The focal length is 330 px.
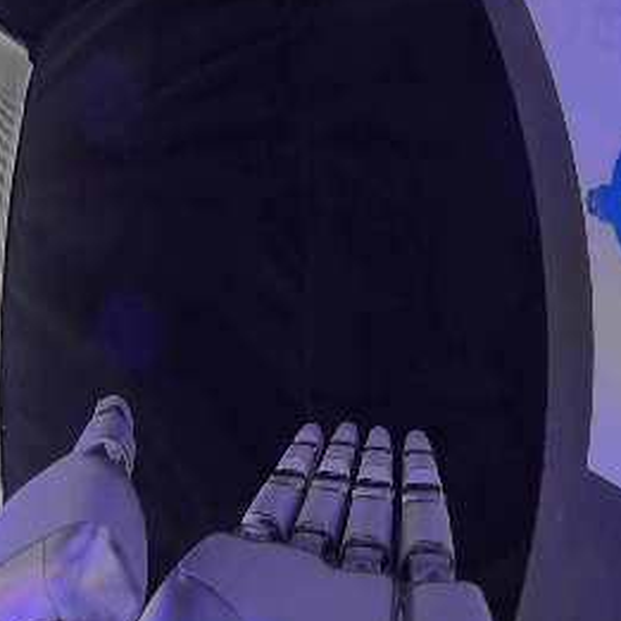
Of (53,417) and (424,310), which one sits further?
(53,417)

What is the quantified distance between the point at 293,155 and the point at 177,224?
31.7cm

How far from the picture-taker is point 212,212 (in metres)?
0.732

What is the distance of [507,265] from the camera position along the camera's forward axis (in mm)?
596

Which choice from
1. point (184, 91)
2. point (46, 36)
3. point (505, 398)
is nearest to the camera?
point (505, 398)

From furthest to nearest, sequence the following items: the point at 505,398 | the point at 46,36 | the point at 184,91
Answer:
the point at 46,36, the point at 184,91, the point at 505,398

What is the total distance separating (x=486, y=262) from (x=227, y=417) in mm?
605

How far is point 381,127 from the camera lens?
2.185ft

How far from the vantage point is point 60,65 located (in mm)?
950

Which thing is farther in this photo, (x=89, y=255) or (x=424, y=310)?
(x=89, y=255)

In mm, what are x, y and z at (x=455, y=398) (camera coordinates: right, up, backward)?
(288, -128, -601)

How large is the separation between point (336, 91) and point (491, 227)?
400mm

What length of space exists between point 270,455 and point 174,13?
1.088m

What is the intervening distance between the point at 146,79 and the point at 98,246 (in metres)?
0.449

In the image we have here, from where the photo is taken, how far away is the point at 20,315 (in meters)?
0.879

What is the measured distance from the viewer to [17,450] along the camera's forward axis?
0.841m

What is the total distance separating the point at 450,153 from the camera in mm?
631

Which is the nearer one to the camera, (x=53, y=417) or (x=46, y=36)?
(x=53, y=417)

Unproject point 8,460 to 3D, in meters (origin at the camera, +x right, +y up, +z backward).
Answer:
(-1.216, -0.487, -0.853)

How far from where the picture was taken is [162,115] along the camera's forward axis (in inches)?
31.17

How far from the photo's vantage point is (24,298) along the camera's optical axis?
0.876 metres

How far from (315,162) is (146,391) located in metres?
0.606

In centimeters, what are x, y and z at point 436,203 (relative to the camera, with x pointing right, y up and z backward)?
(25.9, 17.2, -63.3)
